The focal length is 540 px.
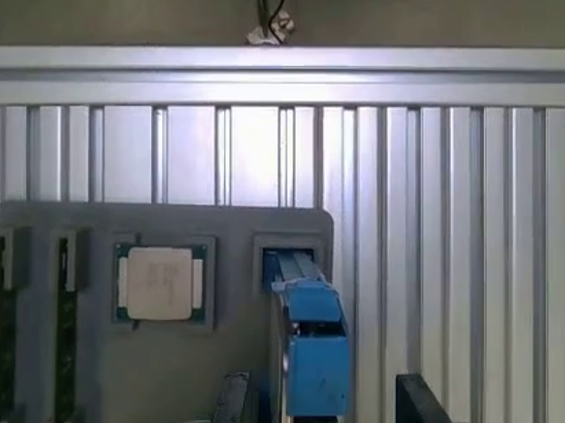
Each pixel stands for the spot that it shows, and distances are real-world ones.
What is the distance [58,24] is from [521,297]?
112.5 centimetres

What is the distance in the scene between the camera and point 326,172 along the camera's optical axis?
335mm

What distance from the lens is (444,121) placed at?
1.104ft

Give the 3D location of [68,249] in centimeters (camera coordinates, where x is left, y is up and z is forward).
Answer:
(12.0, -2.1, 30.4)

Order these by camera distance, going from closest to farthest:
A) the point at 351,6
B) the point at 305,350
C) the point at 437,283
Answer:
1. the point at 305,350
2. the point at 437,283
3. the point at 351,6

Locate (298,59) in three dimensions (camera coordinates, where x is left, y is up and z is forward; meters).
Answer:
(-0.010, 0.094, 0.330)

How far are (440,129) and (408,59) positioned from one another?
48 mm

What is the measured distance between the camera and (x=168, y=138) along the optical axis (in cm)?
33.1

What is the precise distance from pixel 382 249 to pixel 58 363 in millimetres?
200

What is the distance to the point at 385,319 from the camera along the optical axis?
1.113ft

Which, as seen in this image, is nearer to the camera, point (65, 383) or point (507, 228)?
point (65, 383)

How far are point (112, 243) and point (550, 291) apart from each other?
0.27 metres

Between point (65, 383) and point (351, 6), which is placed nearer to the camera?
point (65, 383)

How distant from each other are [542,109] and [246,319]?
22.6cm

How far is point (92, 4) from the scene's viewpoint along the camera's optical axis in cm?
114.7

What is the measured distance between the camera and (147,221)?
0.32 m

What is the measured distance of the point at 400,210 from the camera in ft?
1.10

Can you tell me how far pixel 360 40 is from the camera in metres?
1.15

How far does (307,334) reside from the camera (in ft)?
0.58

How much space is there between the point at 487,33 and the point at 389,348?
101.6cm

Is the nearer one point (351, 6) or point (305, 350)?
point (305, 350)

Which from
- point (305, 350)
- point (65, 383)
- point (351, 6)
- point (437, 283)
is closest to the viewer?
point (305, 350)

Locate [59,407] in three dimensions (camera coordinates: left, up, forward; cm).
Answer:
(12.6, -11.0, 31.0)
